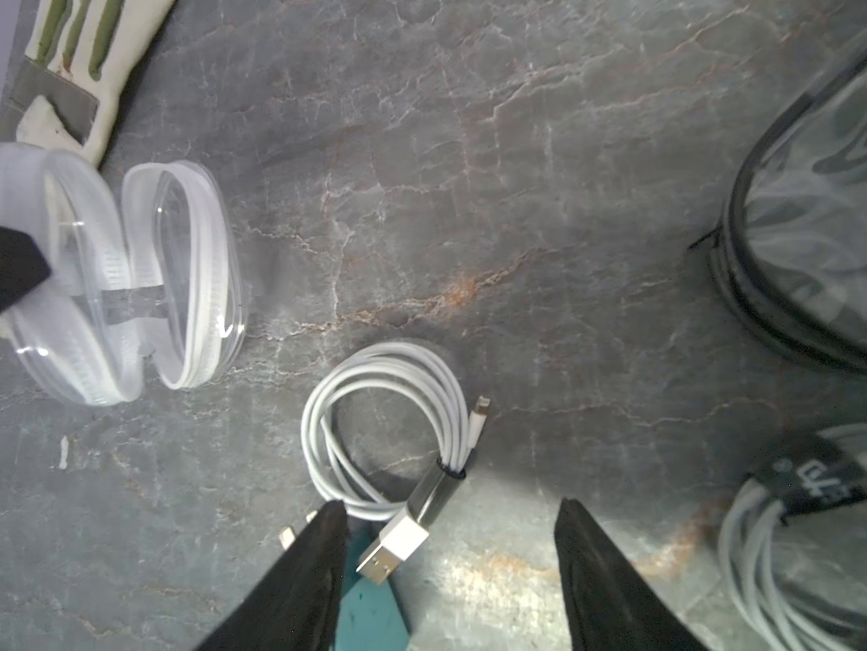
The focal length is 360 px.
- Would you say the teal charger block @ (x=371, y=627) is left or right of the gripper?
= left
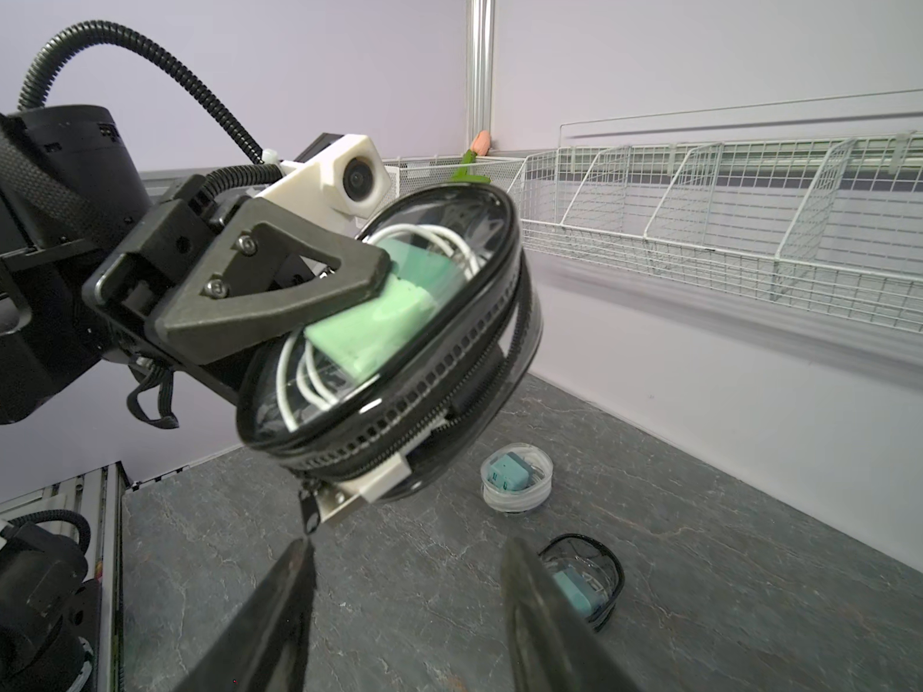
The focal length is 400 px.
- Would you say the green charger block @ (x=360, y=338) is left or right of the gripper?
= left
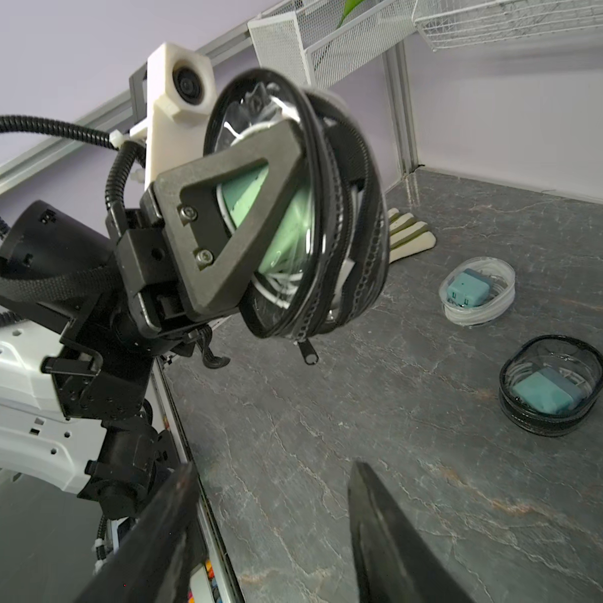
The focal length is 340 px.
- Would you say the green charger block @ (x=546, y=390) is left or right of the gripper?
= right
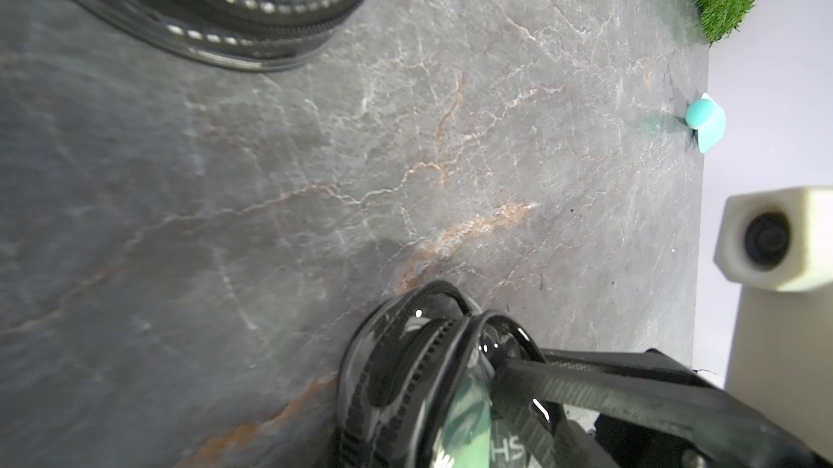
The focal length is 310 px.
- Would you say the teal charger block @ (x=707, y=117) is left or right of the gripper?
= right
